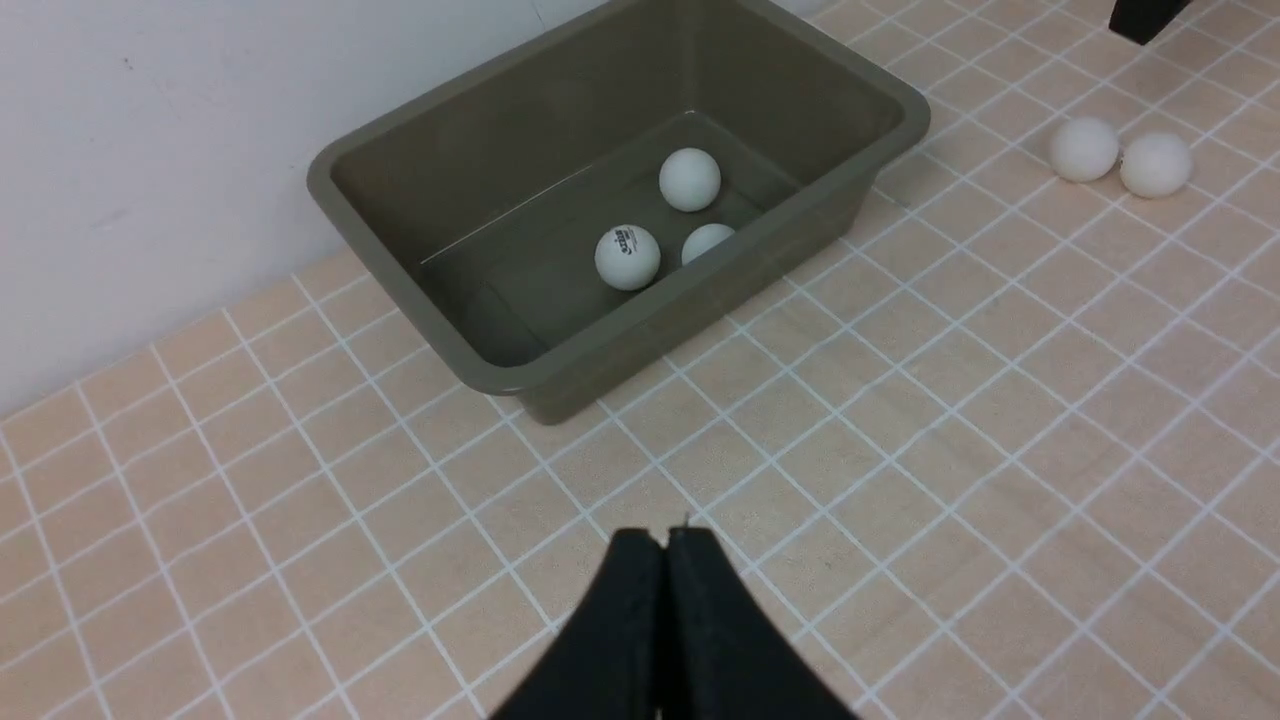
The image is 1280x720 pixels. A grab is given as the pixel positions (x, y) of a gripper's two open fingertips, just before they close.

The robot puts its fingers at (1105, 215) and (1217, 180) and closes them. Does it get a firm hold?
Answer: Yes

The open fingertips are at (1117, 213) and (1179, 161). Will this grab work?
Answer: Yes

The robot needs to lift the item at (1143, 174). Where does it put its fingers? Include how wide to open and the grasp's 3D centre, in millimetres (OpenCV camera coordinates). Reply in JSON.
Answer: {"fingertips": [[1107, 195], [1198, 187]], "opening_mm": 58, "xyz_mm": [322, -114, 575]}

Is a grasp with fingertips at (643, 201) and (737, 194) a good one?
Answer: Yes

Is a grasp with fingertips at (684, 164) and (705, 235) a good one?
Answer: Yes

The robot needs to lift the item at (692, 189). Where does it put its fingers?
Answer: [[648, 203], [731, 193]]

